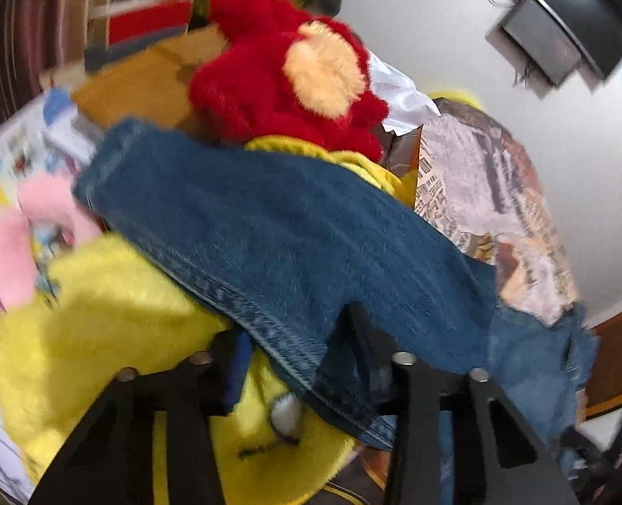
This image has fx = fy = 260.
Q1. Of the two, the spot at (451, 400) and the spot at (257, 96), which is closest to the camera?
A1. the spot at (451, 400)

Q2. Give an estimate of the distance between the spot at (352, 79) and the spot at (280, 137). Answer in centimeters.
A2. 15.4 centimetres

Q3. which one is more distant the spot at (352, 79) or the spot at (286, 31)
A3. the spot at (352, 79)

